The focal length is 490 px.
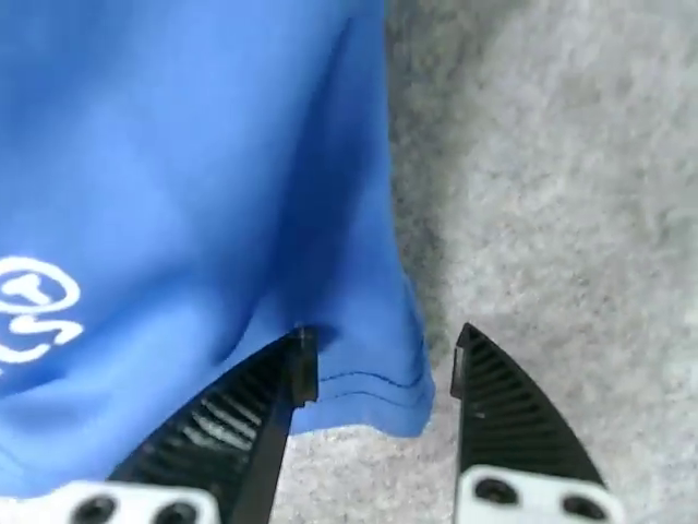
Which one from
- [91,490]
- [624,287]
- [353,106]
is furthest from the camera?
[624,287]

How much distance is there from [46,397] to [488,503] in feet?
0.376

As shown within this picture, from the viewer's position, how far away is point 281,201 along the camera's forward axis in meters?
0.121

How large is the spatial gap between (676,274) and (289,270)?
4.09 inches

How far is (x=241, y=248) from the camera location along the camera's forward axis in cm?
12.4

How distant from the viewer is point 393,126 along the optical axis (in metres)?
0.120

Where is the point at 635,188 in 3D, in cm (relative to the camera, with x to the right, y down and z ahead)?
(7.4, -1.7, 12.5)

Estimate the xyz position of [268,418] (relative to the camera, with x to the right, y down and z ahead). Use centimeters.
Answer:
(-1.3, 3.1, 9.4)

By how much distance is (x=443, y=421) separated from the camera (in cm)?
15.4

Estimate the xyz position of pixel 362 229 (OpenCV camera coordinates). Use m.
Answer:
(0.006, -0.007, 0.125)

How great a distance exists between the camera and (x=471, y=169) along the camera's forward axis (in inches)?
4.87

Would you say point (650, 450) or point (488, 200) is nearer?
point (488, 200)

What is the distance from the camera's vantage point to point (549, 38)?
11.2cm

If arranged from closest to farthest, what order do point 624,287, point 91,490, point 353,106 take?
1. point 91,490
2. point 353,106
3. point 624,287

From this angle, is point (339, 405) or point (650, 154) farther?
point (339, 405)

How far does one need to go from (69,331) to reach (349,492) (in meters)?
0.101

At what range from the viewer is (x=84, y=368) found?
12.8 centimetres

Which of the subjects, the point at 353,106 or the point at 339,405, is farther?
the point at 339,405

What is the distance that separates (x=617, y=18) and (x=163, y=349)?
0.132 meters

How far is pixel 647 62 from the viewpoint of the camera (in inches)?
4.47

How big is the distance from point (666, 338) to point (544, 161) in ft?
0.217

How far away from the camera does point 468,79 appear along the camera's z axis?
116mm
